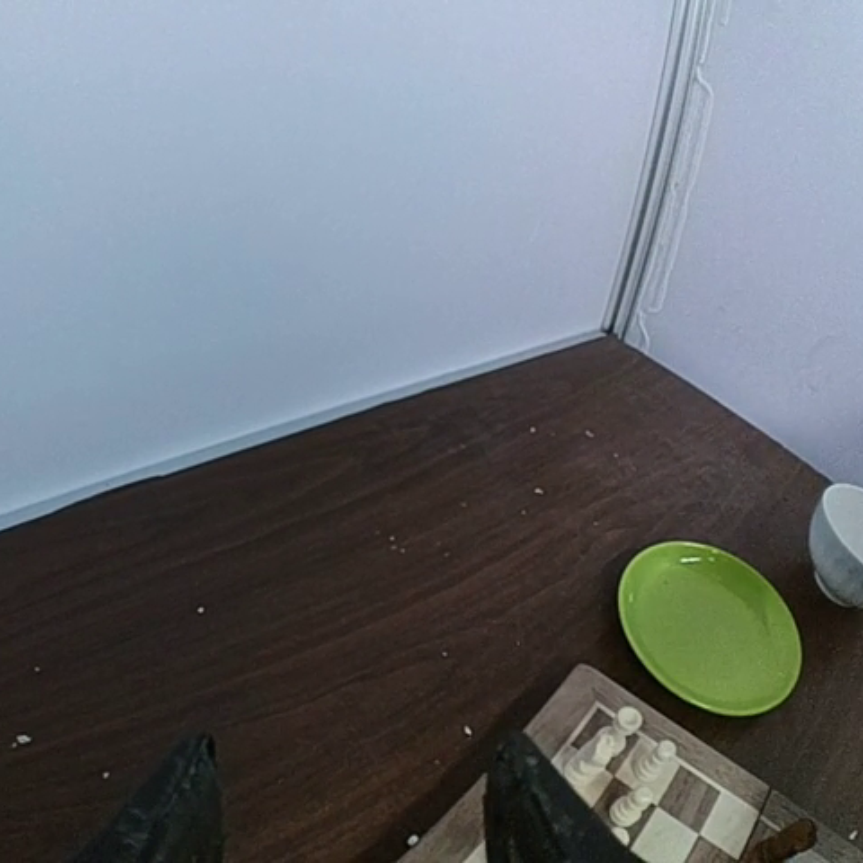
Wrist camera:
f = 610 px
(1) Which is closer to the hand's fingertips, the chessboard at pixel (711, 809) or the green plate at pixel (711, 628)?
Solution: It's the chessboard.
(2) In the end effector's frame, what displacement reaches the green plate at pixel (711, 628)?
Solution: The gripper should go 25.2 cm right, 17.8 cm down and 21.9 cm forward.
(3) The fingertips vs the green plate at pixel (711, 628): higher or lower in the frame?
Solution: In the frame, the fingertips appear lower than the green plate at pixel (711, 628).
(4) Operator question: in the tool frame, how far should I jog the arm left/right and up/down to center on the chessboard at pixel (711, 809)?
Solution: Aligning the claw with the chessboard at pixel (711, 809) in the gripper's frame takes 18.9 cm right and 18.7 cm down.
